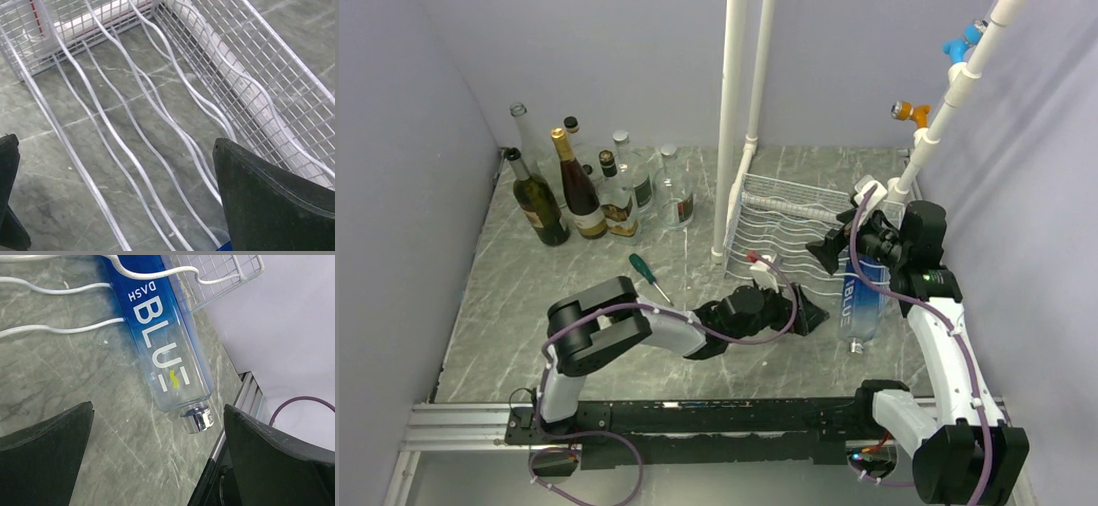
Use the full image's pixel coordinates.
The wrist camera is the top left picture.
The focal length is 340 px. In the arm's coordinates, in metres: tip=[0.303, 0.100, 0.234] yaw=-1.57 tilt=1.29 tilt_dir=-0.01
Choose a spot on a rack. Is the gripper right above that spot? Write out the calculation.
Rack: at (164, 72)
Going straight down, the gripper lands at: (112, 206)
Error right in the picture ≈ 0.062 m
Error up in the picture ≈ 0.164 m
Picture right, in the arm's axes = (cos(yaw), sin(yaw)) = (cos(-1.57), sin(-1.57)) = (0.001, -1.000)
Picture up, in the arm's axes = (-sin(yaw), cos(yaw)) = (1.000, 0.001)
Move = error right × picture right + error up × picture up = 0.062 × (0.001, -1.000) + 0.164 × (1.000, 0.001) = (0.164, -0.062) m
Goal = tip + move = (0.303, 0.100) + (0.164, -0.062) = (0.467, 0.038) m
Distance to move = √(0.164² + (-0.062)²) = 0.175 m
Lined up (within 0.02 m)? 0.175 ≥ 0.02, so no
